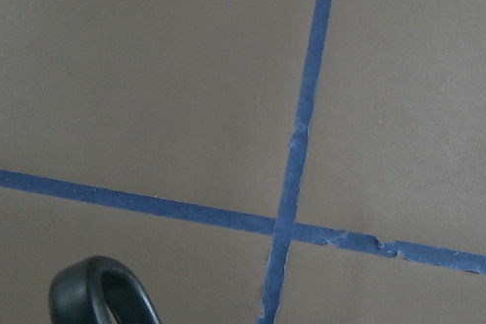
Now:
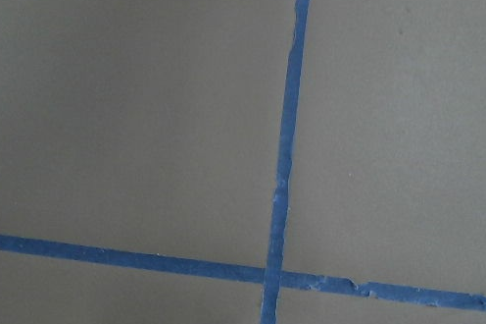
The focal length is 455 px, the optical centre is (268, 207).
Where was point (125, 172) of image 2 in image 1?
[128, 109]
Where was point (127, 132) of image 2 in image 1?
[135, 68]
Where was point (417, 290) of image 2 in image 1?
[455, 253]
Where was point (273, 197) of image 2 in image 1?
[290, 142]
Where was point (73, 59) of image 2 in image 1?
out of view
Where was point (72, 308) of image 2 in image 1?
[55, 249]
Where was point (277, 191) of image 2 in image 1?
[295, 136]
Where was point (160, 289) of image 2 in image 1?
[154, 234]
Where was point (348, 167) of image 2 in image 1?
[378, 114]
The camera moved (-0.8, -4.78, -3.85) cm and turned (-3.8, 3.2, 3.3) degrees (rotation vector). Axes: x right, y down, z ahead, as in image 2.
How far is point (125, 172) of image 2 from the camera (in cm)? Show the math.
Same point in image 1: (128, 109)
Lens distortion: small
Without the rotation = (128, 109) rotated by (3.8, -3.2, -3.3) degrees = (91, 84)
Parallax in y = 84 - 172 = -88 px
Pixels from centre = 84 - 207 = -123 px
Depth = (focal length * move down - pixels from centre * move ahead) / parallax = (455 * (-4.78) - (-123) * (-3.85)) / (-88) = (-2174.9 - 473.55) / (-88) = -2648.45 / (-88) = 30.1 cm
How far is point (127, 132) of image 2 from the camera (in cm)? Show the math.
Same point in image 1: (135, 68)
Lens distortion: small
Without the rotation = (135, 68) rotated by (3.8, -3.2, -3.3) degrees = (94, 40)
Parallax in y = 40 - 132 = -92 px
Pixels from centre = 40 - 207 = -167 px
Depth = (focal length * move down - pixels from centre * move ahead) / parallax = (455 * (-4.78) - (-167) * (-3.85)) / (-92) = (-2174.9 - 642.95) / (-92) = -2817.85 / (-92) = 30.6 cm
